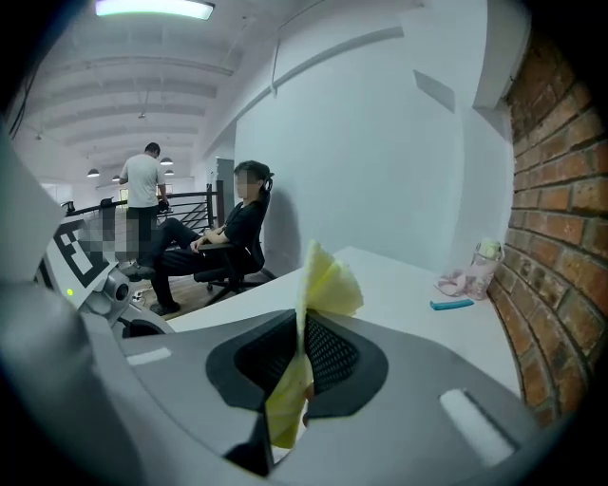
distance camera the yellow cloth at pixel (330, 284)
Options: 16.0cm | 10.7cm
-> 10.7cm
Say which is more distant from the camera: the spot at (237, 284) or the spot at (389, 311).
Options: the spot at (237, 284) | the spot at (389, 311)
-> the spot at (237, 284)
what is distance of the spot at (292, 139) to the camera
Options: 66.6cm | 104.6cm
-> 104.6cm
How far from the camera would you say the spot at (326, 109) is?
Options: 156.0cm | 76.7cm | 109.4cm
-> 76.7cm
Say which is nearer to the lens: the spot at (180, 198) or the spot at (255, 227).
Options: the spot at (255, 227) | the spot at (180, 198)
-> the spot at (255, 227)
